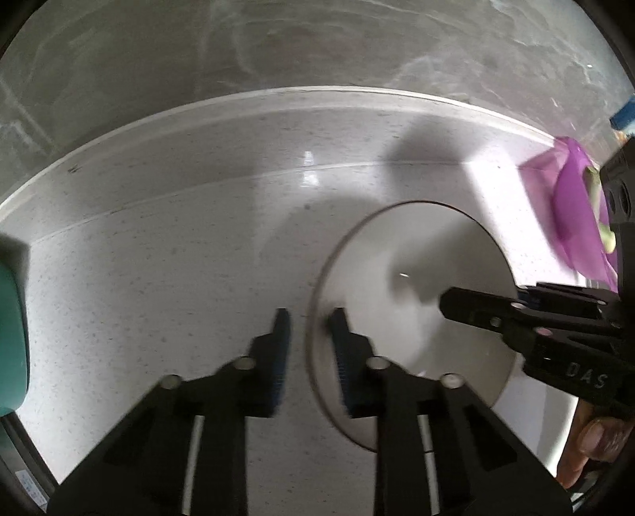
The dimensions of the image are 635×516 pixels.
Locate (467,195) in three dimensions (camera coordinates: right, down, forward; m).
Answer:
(0.122, -0.046, 0.155)

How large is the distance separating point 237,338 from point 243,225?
59mm

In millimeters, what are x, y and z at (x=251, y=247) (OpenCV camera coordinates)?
(-31, -4, 124)

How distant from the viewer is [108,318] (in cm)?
10.3

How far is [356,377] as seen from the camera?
0.241 ft

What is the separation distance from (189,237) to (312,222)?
0.224 ft

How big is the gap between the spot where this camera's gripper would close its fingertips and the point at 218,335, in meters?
0.050

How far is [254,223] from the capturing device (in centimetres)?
12.8

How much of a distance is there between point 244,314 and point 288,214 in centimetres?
5.8

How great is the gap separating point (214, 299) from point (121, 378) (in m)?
0.080

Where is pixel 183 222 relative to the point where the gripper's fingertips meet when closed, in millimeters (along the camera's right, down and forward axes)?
(-71, -53, -8)

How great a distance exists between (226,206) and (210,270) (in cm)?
3.6

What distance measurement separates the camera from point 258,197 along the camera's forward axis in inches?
5.20

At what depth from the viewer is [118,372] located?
0.316ft

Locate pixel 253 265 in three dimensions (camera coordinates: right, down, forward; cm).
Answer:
(-2.9, 0.5, 12.3)

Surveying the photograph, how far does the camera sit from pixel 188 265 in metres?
0.117

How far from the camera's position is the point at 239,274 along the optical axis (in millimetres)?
121

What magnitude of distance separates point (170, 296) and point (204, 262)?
27mm

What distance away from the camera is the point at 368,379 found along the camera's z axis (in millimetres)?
72

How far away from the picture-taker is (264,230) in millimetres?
127
